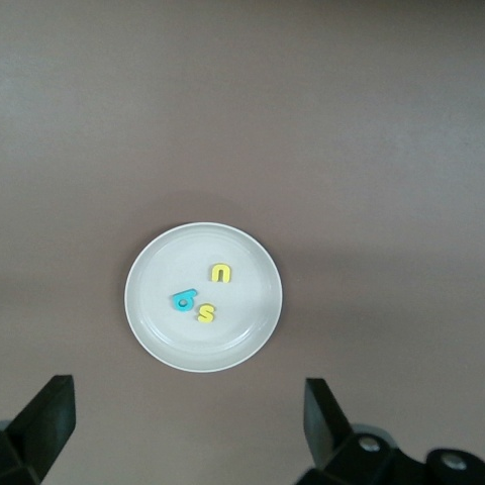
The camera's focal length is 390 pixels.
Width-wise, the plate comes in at 20 centimeters.
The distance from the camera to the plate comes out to 51 centimeters.
